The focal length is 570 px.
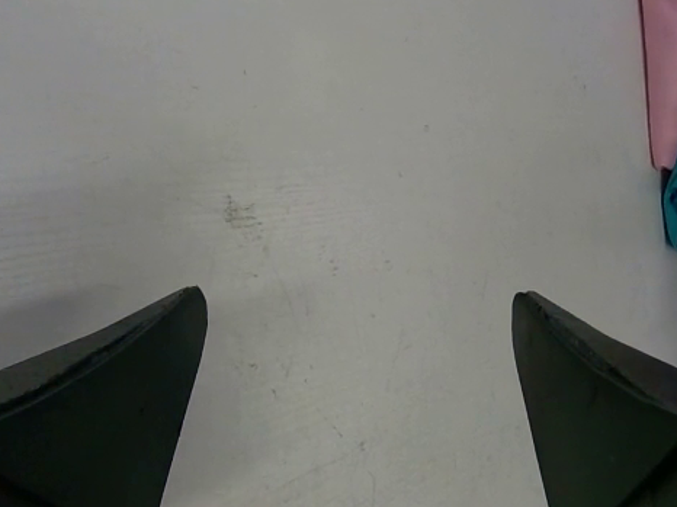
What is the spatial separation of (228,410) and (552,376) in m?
0.17

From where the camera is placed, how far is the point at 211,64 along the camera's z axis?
247 mm

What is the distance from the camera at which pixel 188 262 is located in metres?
0.24

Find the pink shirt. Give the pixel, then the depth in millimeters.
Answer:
(676, 39), 547 millimeters

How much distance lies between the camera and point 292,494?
10.50 inches

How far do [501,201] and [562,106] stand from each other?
128 millimetres

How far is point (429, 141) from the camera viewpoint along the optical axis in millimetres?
339

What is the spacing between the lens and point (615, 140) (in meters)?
0.52

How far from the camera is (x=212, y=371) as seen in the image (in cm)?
24.3

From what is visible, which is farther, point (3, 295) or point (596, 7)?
point (596, 7)

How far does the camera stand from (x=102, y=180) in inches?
8.52

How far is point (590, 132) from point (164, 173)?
1.283 feet

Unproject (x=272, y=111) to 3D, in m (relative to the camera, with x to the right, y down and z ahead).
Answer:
(-0.030, -0.066, 0.266)

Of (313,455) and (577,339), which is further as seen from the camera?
(313,455)

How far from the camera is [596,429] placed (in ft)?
0.30

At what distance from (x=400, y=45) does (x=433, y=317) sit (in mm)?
160

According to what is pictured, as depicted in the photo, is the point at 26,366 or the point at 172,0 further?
the point at 172,0

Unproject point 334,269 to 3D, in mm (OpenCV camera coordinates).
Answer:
(-1, 8, 287)
